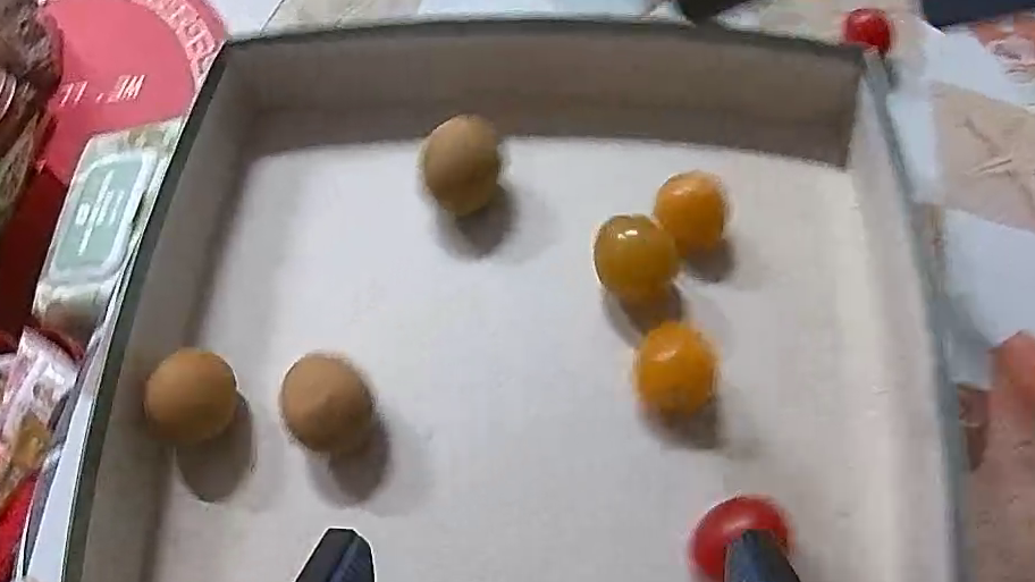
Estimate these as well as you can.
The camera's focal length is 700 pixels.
Of the red tomato located at (866,27) and the glossy amber tomato located at (632,253), the one farther from the camera is the red tomato.
The real width of the glossy amber tomato located at (632,253) is roughly 2.3 cm.
